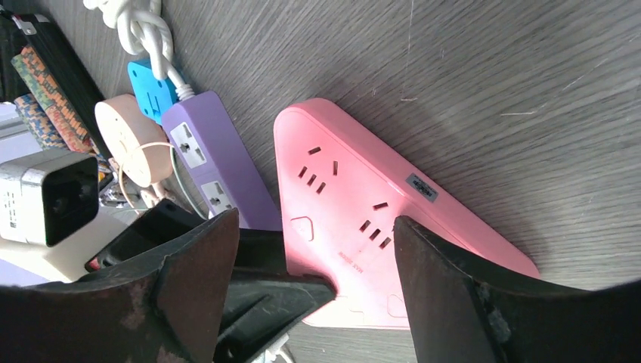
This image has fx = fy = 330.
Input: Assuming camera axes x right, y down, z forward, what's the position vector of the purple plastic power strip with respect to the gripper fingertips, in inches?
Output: (-3.4, -2.2, 3.4)
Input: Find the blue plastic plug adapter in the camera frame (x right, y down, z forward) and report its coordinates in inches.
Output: (-5.6, -2.9, 11.0)
